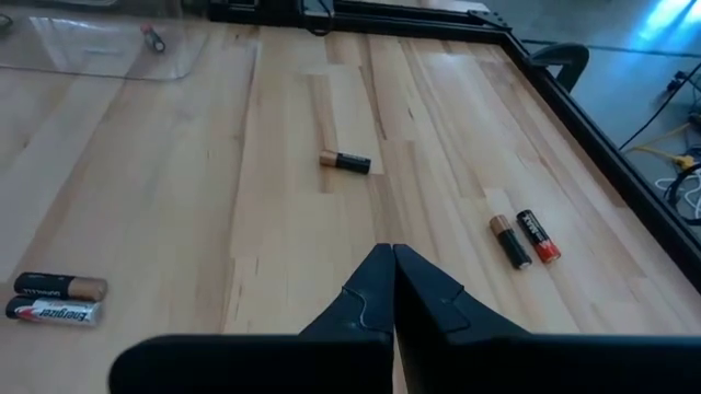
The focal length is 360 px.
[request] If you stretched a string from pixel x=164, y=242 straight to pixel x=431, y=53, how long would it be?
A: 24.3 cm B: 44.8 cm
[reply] B
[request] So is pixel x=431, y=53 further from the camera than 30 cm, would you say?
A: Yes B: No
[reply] A
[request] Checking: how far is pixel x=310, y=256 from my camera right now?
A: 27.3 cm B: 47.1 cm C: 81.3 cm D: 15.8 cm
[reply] A
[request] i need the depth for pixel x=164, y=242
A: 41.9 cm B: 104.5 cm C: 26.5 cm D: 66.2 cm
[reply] C
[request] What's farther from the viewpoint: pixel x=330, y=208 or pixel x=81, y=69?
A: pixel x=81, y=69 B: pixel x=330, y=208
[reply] A
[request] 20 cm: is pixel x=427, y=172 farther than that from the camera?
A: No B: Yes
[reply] B
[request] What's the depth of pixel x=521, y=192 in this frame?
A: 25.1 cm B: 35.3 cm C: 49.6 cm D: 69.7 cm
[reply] B
